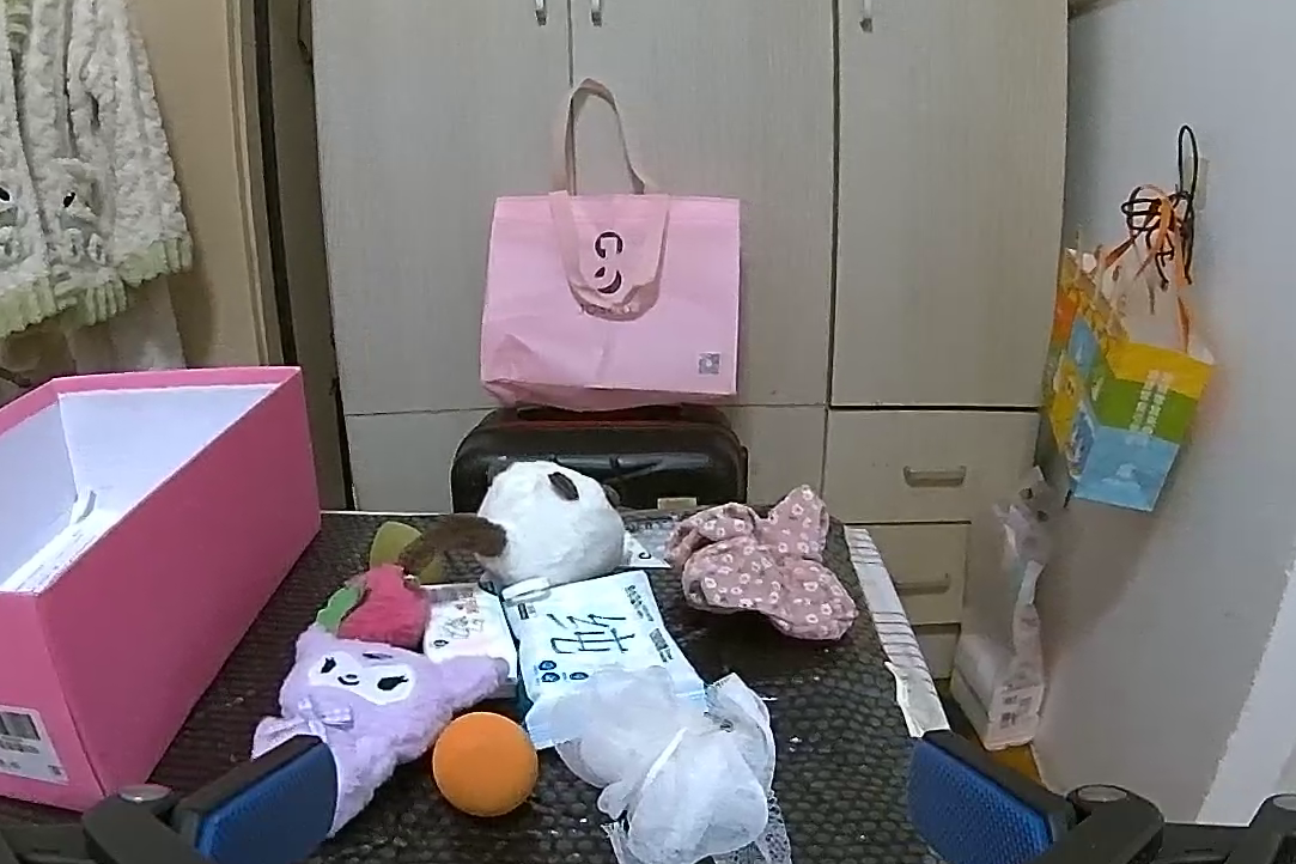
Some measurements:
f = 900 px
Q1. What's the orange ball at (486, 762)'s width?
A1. 4.1cm

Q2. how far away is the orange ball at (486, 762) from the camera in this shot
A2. 32.2cm

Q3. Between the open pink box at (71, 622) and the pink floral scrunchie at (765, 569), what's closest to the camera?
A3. the open pink box

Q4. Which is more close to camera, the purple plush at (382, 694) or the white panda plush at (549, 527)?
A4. the purple plush

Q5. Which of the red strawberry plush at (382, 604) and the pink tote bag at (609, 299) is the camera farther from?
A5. the pink tote bag

